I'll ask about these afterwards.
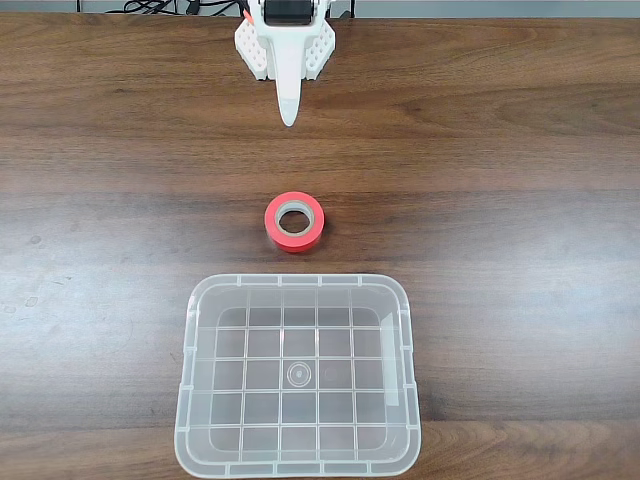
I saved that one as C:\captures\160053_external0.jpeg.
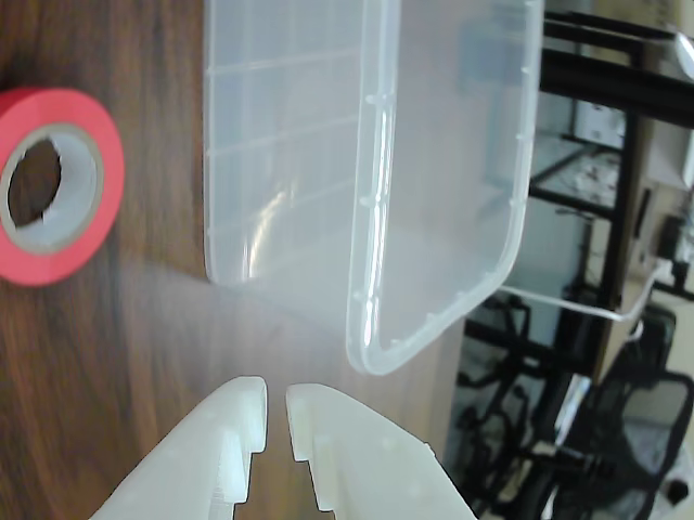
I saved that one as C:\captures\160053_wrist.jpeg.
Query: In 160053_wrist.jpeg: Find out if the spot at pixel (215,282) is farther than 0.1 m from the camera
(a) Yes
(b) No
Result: a
